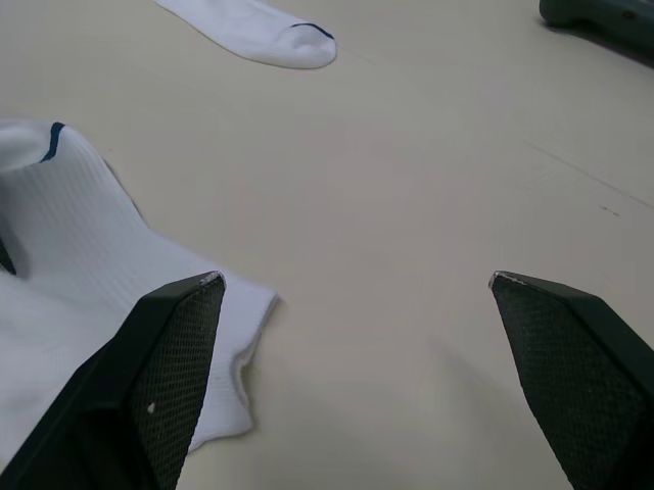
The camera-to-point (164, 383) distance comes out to 66mm.
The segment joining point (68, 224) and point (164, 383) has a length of 161mm.
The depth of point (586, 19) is 361mm.
